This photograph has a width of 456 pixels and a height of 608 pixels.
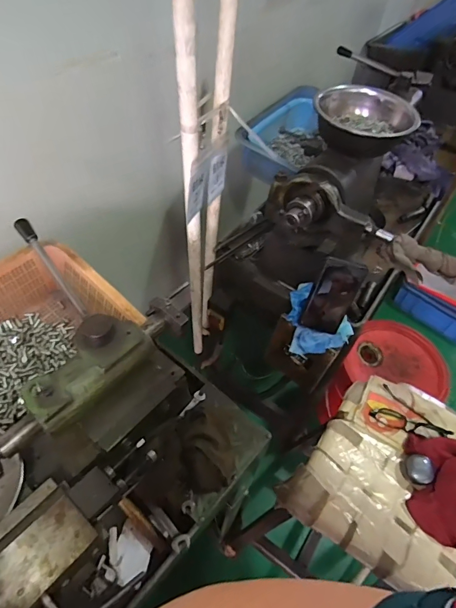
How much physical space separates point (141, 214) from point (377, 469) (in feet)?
2.91

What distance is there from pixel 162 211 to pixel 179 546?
92.1cm

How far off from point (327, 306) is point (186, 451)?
354 millimetres

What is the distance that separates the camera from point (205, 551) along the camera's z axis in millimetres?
1140

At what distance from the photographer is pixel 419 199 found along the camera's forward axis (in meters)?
1.15

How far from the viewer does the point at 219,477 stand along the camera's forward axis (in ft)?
1.89

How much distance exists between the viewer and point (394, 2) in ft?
5.70

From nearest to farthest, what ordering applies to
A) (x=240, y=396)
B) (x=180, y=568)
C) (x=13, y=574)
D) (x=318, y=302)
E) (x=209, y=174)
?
(x=13, y=574), (x=209, y=174), (x=318, y=302), (x=180, y=568), (x=240, y=396)

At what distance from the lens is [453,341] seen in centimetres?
170.5

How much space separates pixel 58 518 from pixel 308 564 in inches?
32.48

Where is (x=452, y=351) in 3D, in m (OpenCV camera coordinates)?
(0.872, 0.183, 1.558)

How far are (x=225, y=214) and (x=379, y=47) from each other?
993 millimetres

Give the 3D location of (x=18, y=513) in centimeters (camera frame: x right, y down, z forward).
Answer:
(-20.7, 20.7, 39.5)

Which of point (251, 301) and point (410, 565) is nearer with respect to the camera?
point (410, 565)

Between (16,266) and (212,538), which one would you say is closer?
(16,266)

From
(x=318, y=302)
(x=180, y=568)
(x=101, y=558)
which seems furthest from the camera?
(x=180, y=568)

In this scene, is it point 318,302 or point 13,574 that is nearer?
point 13,574

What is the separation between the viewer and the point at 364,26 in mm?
1648

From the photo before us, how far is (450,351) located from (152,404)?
1412 millimetres

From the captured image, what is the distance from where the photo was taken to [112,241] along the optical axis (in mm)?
1112

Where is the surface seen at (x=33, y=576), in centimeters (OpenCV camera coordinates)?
(-17.6, 24.6, 36.1)

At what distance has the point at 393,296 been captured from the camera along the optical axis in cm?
174.0

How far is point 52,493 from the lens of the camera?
40.9 centimetres
